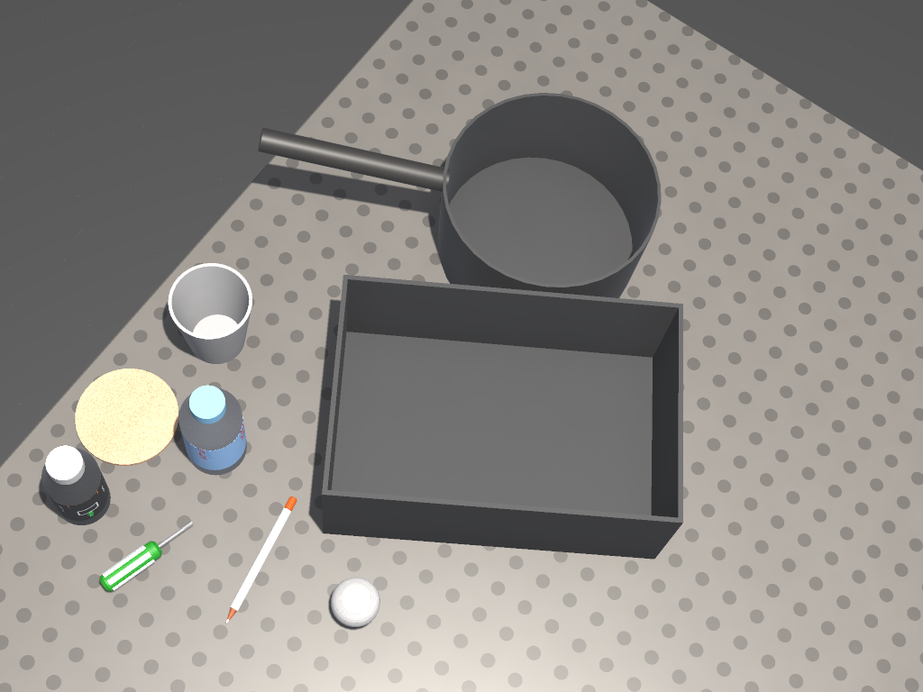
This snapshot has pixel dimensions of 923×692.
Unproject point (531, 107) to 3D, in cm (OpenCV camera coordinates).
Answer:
(6.6, -22.5, 142.4)

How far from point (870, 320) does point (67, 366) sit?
1278 millimetres

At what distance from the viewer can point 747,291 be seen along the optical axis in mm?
1475

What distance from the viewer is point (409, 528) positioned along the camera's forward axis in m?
1.32

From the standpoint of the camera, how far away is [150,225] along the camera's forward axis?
237.6 centimetres

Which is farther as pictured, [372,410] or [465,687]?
[372,410]

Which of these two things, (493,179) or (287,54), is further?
(287,54)

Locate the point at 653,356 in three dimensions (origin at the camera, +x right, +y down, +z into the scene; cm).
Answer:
(18.2, 1.0, 143.4)

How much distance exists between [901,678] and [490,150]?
0.62 metres

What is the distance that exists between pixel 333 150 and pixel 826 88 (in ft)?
4.77

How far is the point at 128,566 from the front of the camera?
1306 mm

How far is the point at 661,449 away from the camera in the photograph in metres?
1.35

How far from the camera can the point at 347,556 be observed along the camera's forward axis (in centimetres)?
134.3

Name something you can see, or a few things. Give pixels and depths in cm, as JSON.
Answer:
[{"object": "coaster", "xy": [127, 417], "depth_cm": 137.2}, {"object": "ball", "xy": [355, 602], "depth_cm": 128.5}]

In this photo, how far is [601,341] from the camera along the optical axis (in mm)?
1409

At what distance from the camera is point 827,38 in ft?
8.58

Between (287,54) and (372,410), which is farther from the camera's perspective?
(287,54)

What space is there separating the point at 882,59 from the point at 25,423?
5.078ft
